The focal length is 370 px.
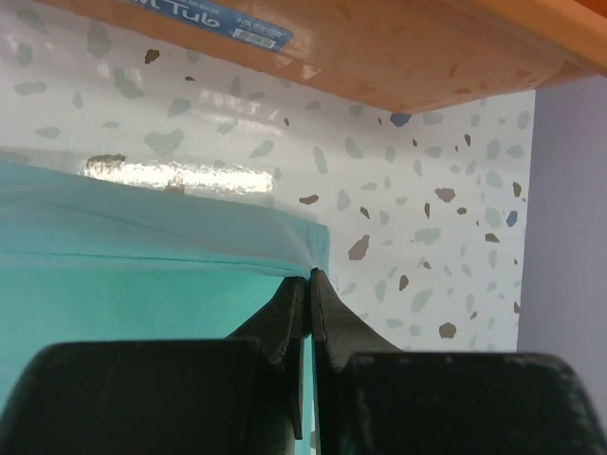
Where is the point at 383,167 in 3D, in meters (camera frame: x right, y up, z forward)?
(0.054, 0.049, 0.279)

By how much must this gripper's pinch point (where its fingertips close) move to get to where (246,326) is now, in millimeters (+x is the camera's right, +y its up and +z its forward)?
(-14, -4, -61)

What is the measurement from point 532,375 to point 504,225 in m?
0.337

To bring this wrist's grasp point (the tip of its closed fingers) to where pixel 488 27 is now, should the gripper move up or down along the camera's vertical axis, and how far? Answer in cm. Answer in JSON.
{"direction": "up", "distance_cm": 8.6}

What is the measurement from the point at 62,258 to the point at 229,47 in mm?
134

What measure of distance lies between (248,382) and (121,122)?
0.713 ft

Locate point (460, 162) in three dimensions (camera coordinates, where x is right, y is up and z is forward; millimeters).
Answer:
(123, 59, 307)

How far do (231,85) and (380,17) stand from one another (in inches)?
5.00

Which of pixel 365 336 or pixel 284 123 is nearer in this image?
pixel 365 336

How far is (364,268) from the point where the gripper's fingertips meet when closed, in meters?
0.136

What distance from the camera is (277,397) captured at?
51 millimetres

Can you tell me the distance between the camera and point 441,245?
0.305 m

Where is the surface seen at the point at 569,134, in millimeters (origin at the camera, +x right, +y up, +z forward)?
(239, 92, 341)

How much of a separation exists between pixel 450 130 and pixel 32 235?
0.943 feet

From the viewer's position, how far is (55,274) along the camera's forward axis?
19.4 centimetres

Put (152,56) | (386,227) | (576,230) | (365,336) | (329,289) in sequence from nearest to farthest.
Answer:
1. (365,336)
2. (329,289)
3. (152,56)
4. (386,227)
5. (576,230)

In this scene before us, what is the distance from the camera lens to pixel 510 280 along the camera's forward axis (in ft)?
1.113

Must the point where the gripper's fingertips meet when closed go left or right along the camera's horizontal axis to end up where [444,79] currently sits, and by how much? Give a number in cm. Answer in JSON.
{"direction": "right", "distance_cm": 6.6}

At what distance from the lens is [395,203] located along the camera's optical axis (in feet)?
0.936

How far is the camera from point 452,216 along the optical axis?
1.010 ft

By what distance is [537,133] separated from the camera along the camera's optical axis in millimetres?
365

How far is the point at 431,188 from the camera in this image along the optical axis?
0.974 ft

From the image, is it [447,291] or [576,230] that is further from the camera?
[576,230]

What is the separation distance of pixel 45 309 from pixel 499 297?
0.341 m

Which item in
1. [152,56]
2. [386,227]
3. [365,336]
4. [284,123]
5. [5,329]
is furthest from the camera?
[386,227]

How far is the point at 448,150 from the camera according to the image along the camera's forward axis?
30.1 centimetres

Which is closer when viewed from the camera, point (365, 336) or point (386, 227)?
point (365, 336)
